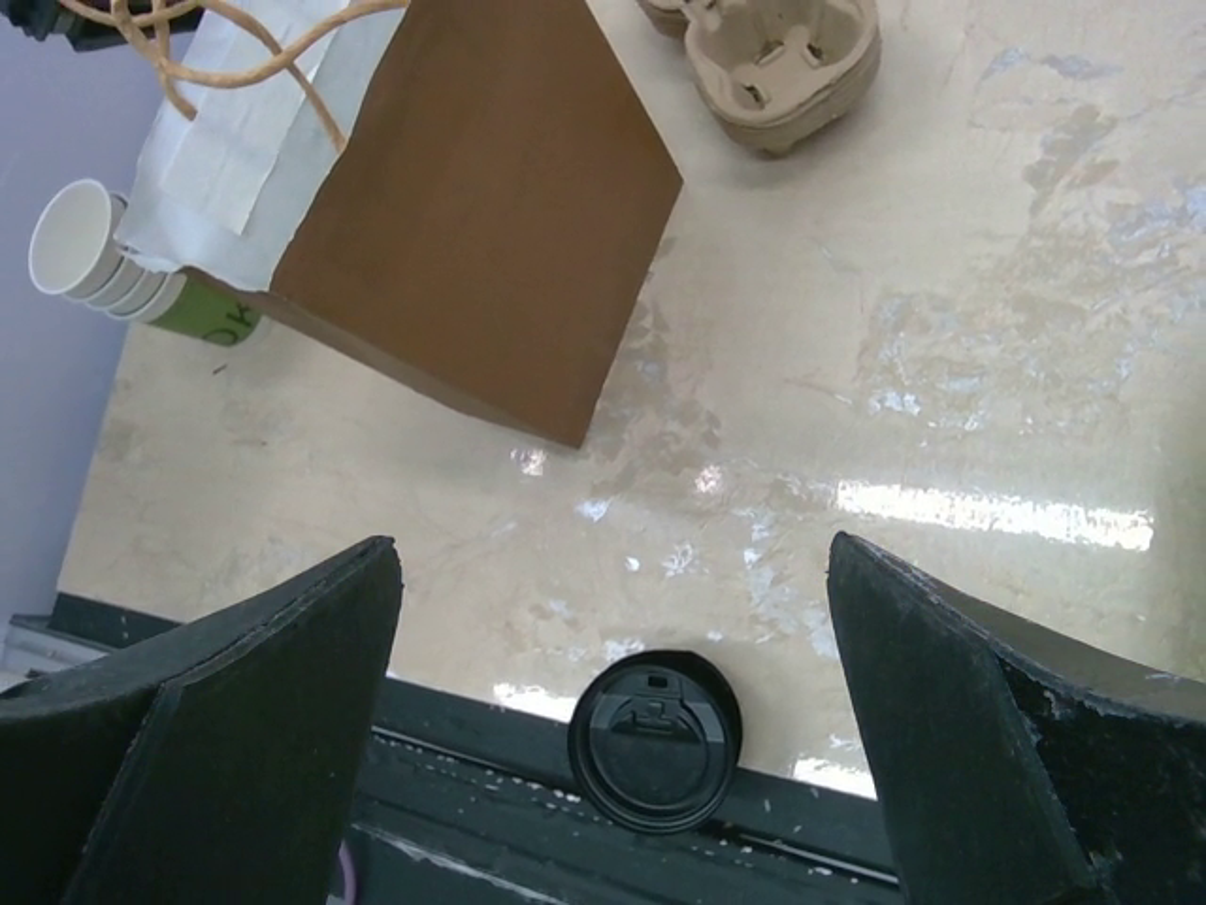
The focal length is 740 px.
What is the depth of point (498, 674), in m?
0.51
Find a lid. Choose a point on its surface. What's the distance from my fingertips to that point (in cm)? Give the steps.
Where the fingertips would meet: at (611, 553), depth ~ 14.9 cm
Lid: at (654, 726), depth ~ 40.8 cm
Ahead = object depth - fingertip depth = 40.8 - 14.9 = 25.9 cm
Right of the fingertips ~ 2.2 cm
Down from the fingertips ~ 12.7 cm
Straight-line distance = sqrt(ahead**2 + right**2 + down**2) = sqrt(25.9**2 + 2.2**2 + 12.7**2) = 28.9 cm
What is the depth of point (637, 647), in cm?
47.2
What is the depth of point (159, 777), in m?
0.07
